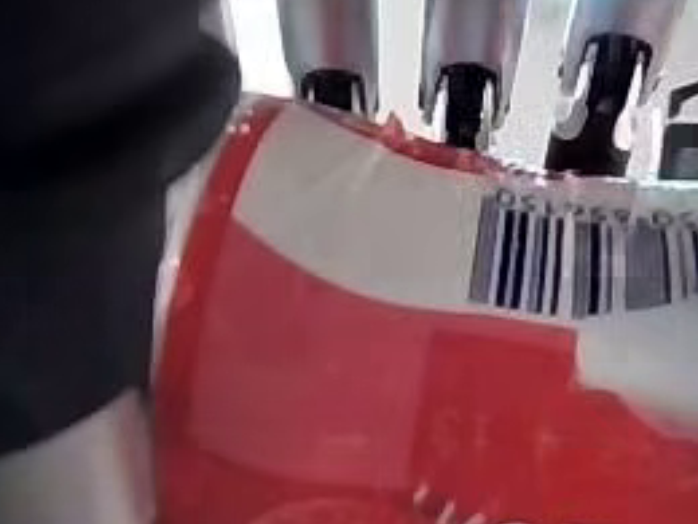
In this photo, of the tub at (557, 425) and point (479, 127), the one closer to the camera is the tub at (557, 425).
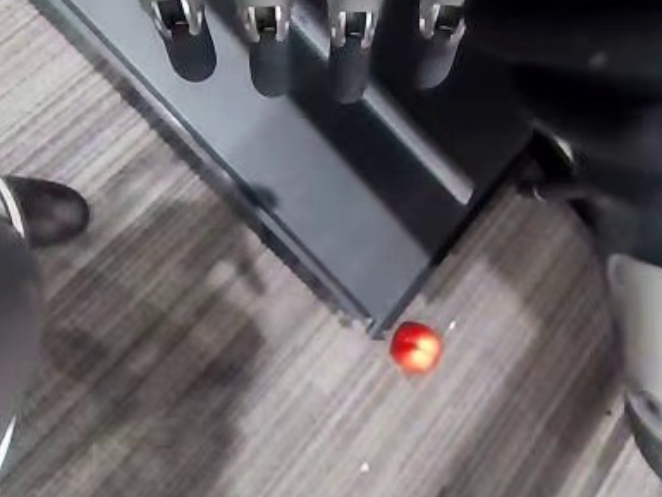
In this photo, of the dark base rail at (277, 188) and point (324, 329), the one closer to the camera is the dark base rail at (277, 188).
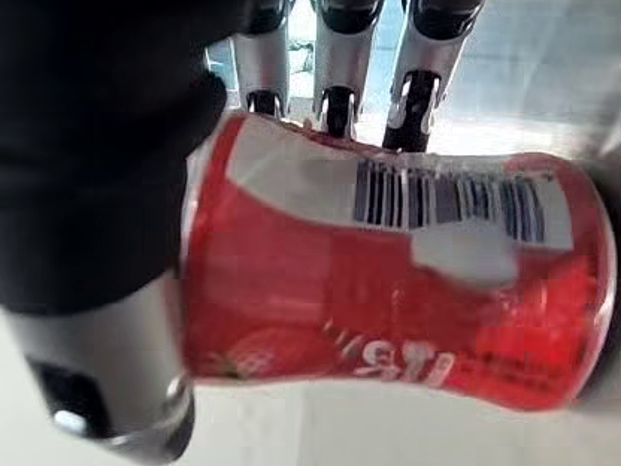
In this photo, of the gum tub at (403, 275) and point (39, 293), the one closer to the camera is point (39, 293).
